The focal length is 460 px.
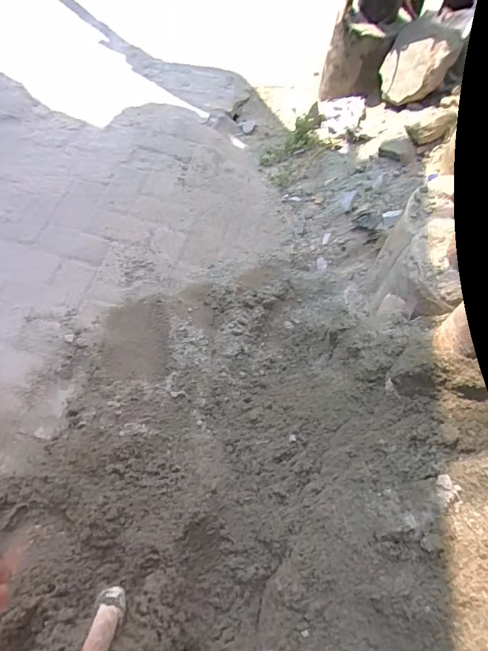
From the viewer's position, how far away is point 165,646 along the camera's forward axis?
2.497ft

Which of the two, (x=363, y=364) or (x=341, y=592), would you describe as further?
(x=363, y=364)

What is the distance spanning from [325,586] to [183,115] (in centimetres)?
146.3

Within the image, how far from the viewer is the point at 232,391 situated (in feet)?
3.843

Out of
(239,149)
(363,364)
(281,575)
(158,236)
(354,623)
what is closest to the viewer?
(354,623)

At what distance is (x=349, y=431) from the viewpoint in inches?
38.13

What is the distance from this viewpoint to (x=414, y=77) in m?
1.338

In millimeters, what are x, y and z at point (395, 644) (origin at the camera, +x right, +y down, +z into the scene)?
(243, 514, 742)

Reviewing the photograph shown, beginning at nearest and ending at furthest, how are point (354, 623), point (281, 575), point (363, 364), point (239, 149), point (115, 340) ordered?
point (354, 623), point (281, 575), point (363, 364), point (115, 340), point (239, 149)

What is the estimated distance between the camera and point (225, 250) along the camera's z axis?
1.387 metres

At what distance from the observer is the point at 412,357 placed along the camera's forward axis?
88.7 cm

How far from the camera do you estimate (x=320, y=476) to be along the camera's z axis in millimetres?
956

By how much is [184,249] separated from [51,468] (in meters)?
0.693

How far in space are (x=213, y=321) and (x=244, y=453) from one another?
15.04 inches

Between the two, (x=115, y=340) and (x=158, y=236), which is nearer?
(x=115, y=340)

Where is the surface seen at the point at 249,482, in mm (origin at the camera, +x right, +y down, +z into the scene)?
(12, 348, 1022)

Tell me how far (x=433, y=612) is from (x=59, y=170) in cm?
150.6

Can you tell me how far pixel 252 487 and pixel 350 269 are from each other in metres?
0.677

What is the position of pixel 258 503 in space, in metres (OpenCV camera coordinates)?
(0.030, 0.380, 0.986)

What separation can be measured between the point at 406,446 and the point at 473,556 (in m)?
0.199

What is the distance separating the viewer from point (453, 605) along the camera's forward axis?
694 millimetres

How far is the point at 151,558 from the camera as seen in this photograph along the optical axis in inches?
36.87

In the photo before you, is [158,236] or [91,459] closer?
[91,459]
